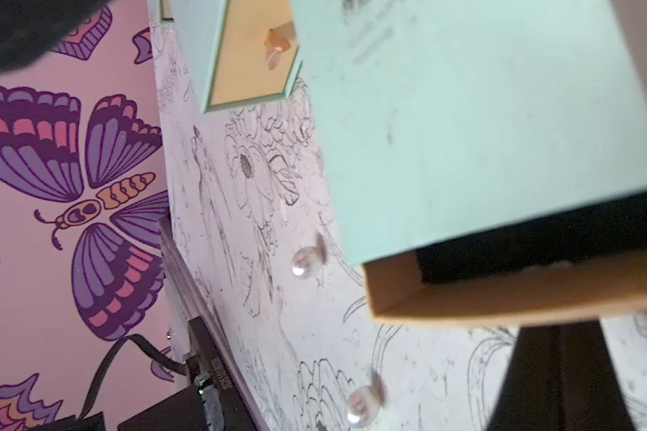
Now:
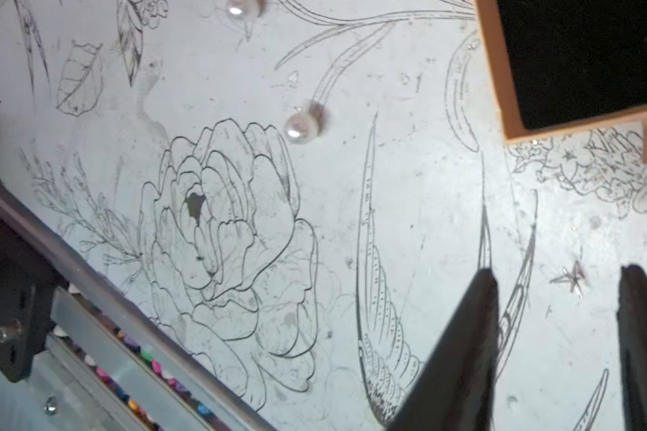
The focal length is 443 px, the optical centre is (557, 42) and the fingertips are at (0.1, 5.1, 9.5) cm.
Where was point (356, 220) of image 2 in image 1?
out of view
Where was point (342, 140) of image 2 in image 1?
[400, 422]
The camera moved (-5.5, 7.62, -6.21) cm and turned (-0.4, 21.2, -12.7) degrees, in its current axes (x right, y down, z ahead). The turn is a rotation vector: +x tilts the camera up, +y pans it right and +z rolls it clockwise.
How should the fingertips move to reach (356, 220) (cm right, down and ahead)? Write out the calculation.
In image 1: out of view, so can't triangulate
Estimated depth ≈ 19.8 cm
Right of the camera ≈ -9.0 cm
Down from the camera ≈ 7.4 cm
From the fingertips = (right, down, depth) − fingertips = (-9.0, 7.4, 19.8) − (0.1, 5.1, 9.5) = (-9.1, 2.3, 10.3) cm
Would closing now pinch that exact spot? no
